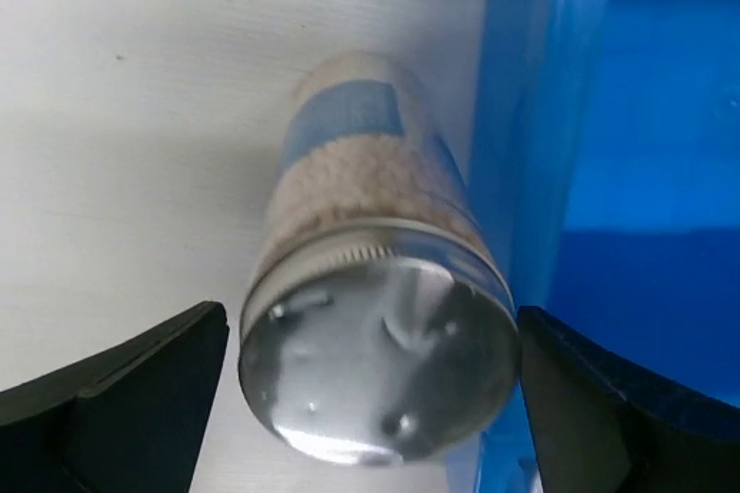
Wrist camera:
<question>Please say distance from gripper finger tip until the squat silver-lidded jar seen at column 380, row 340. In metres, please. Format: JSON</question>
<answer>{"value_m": 0.039}</answer>
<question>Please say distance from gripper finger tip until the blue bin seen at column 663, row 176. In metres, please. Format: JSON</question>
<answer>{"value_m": 0.179}</answer>
